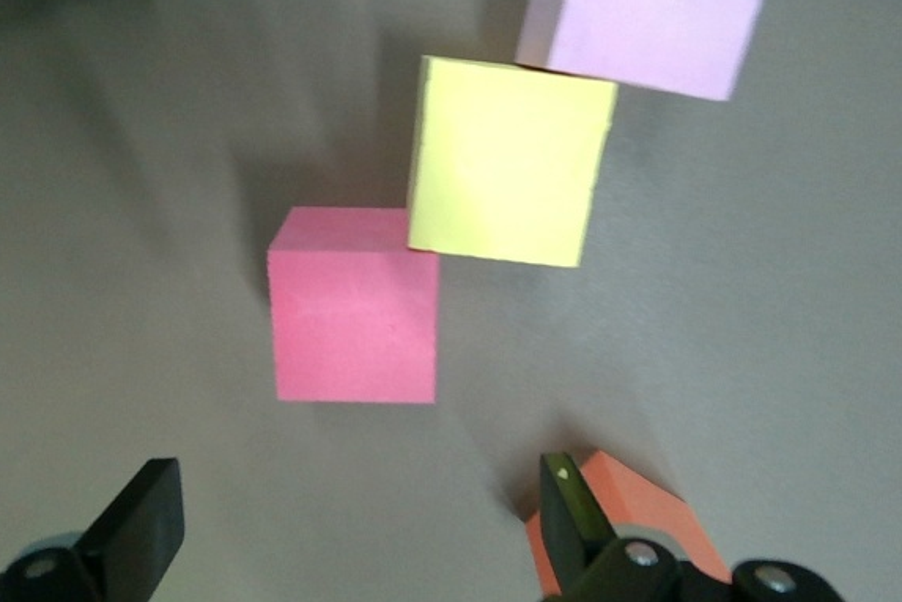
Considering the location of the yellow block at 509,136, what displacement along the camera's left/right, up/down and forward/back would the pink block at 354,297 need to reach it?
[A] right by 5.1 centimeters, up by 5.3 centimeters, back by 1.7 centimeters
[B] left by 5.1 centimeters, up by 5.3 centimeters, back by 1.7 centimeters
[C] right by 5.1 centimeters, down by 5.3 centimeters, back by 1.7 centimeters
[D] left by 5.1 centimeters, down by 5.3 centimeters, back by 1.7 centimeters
A
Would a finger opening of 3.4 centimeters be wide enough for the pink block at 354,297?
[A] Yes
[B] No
B
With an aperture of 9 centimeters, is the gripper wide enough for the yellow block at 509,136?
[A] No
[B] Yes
B
